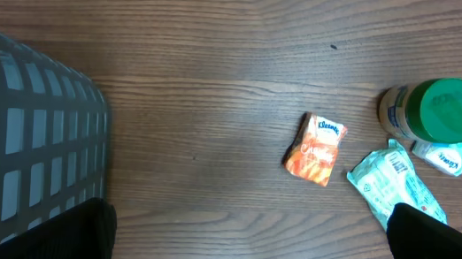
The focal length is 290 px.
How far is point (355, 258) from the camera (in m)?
0.361
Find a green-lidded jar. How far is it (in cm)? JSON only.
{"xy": [432, 110], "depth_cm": 27.7}
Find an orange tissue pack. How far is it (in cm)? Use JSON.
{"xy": [311, 161], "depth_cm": 32.8}
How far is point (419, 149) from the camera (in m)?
0.352
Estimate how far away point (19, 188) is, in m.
0.176
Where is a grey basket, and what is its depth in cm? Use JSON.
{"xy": [39, 113], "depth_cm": 19.3}
